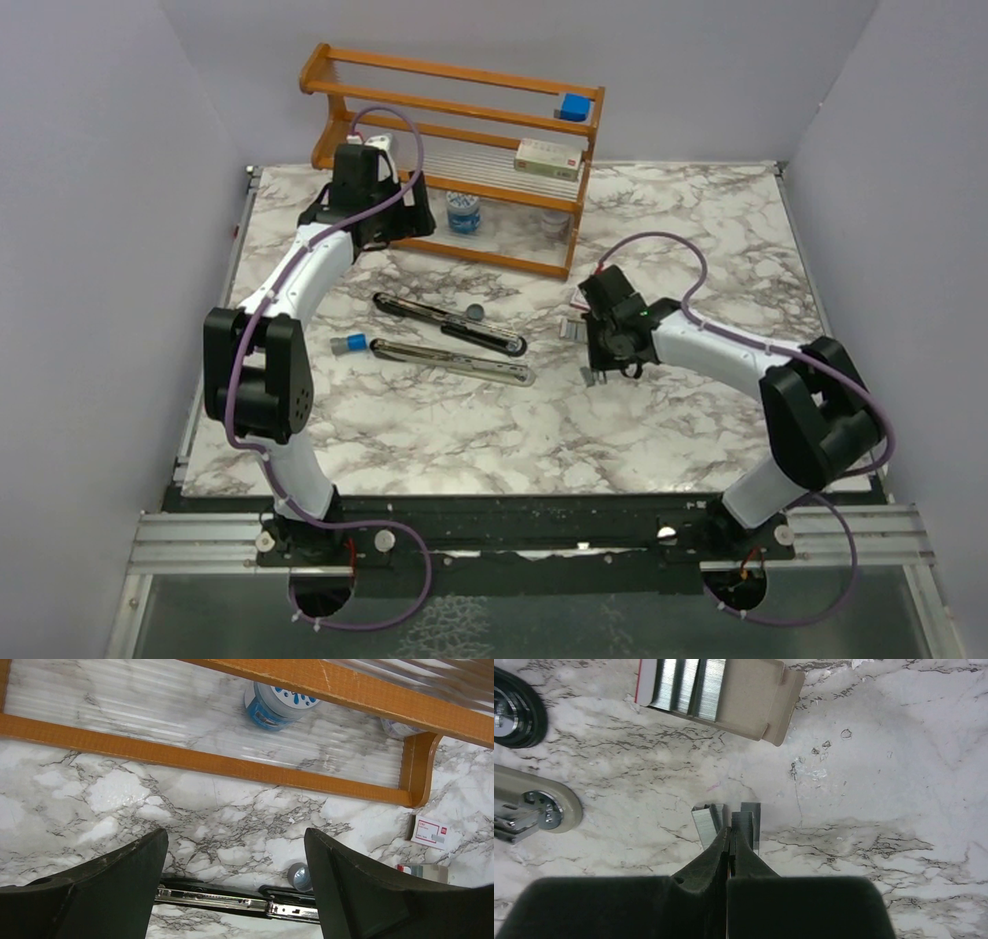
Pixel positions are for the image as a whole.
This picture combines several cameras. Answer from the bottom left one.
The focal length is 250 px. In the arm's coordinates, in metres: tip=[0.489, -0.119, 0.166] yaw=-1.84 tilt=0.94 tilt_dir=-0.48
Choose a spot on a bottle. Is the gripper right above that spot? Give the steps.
Bottle: at (276, 702)
Spot straight below the gripper: (205, 822)
Error right in the picture ≈ 0.051 m
Error up in the picture ≈ 0.108 m
Picture right, in the arm's axes = (cos(yaw), sin(yaw)) = (cos(-1.84), sin(-1.84)) = (-0.266, -0.964)
Picture up, in the arm's axes = (-sin(yaw), cos(yaw)) = (0.964, -0.266)
Move = error right · picture right + error up · picture up = 0.051 · (-0.266, -0.964) + 0.108 · (0.964, -0.266) = (0.091, -0.078) m
Target = tip + move = (0.489, -0.119) + (0.091, -0.078) = (0.580, -0.197) m
Length of the move = √(0.091² + (-0.078)²) = 0.120 m
Lined up (within 0.02 m)? 0.120 ≥ 0.02, so no
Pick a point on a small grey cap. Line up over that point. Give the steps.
Small grey cap: at (299, 876)
Spot straight below the gripper: (205, 822)
Error right in the picture ≈ 0.115 m
Error up in the picture ≈ -0.067 m
Picture right, in the arm's axes = (cos(yaw), sin(yaw)) = (cos(-1.84), sin(-1.84)) = (-0.266, -0.964)
Picture up, in the arm's axes = (-sin(yaw), cos(yaw)) = (0.964, -0.266)
Move = error right · picture right + error up · picture up = 0.115 · (-0.266, -0.964) + (-0.067) · (0.964, -0.266) = (-0.095, -0.093) m
Target = tip + move = (0.489, -0.119) + (-0.095, -0.093) = (0.394, -0.212) m
Length of the move = √((-0.095)² + (-0.093)²) = 0.133 m
Lined up already (within 0.02 m)? 0.133 ≥ 0.02, so no
